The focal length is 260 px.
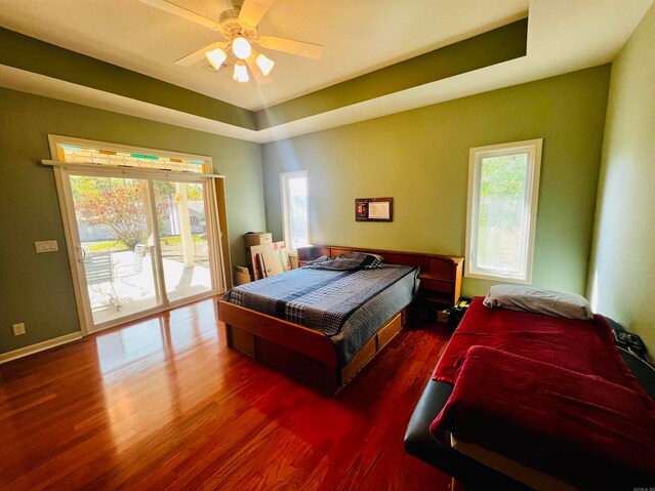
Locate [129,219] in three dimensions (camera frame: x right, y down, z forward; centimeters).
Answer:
(-256, -33, 338)

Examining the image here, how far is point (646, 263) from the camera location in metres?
1.54

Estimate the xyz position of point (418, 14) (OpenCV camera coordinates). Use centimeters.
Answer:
(71, -181, 206)

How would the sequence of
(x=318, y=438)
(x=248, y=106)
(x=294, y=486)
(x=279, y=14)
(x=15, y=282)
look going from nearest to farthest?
(x=294, y=486) < (x=318, y=438) < (x=279, y=14) < (x=15, y=282) < (x=248, y=106)

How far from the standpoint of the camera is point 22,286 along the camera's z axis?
2.62 m

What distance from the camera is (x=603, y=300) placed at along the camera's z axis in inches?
85.9

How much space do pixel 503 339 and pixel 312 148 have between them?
365 centimetres

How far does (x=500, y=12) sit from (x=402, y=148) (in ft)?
5.05

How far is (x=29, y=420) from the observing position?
1.79m

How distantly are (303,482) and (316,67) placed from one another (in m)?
3.44

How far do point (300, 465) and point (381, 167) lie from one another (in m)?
3.30

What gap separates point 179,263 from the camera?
4040 millimetres

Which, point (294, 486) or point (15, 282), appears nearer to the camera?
point (294, 486)

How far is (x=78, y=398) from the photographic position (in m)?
2.00

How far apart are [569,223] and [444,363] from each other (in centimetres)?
220

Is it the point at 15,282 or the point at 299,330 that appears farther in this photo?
the point at 15,282

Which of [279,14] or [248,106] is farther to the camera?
[248,106]

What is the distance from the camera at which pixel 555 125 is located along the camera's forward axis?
2.57 metres

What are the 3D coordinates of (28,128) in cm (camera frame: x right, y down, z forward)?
(-297, -116, 259)

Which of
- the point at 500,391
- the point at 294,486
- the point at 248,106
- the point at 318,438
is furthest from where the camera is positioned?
the point at 248,106

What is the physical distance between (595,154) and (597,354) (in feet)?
6.62

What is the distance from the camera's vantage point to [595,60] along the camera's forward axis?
227 centimetres

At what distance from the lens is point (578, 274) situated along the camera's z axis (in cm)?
260
